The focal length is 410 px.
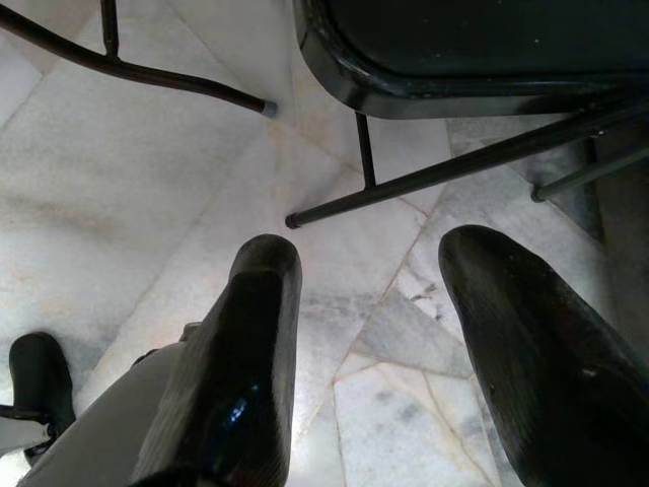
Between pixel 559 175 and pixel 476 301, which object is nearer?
pixel 476 301

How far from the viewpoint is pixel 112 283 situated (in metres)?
0.619

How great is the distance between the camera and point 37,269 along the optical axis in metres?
0.608

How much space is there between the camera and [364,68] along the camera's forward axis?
0.779 feet

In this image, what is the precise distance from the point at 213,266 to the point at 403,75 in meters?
0.475

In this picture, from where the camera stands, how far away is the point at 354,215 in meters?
0.672

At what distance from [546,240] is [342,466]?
51.2cm

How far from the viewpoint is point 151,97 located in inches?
25.52

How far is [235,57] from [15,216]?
1.374 ft

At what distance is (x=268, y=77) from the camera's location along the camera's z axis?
672mm

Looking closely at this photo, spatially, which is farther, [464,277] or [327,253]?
[327,253]

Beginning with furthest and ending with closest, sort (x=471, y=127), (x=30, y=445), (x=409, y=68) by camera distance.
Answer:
1. (x=471, y=127)
2. (x=30, y=445)
3. (x=409, y=68)

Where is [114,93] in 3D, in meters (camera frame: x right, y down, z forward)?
(-0.333, -0.231, 0.643)

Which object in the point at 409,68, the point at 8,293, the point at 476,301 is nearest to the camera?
the point at 476,301

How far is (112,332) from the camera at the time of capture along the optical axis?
0.614 metres

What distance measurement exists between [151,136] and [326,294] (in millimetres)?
373

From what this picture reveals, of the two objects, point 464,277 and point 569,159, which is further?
point 569,159

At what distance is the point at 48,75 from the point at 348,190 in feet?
1.656

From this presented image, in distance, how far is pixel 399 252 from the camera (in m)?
0.677

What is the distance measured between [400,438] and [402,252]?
30.1cm

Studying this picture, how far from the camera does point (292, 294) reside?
3.39 inches

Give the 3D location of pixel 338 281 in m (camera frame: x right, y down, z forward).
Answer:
(0.022, 0.067, 0.662)

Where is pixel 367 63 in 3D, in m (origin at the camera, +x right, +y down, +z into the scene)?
(0.025, -0.103, 0.238)
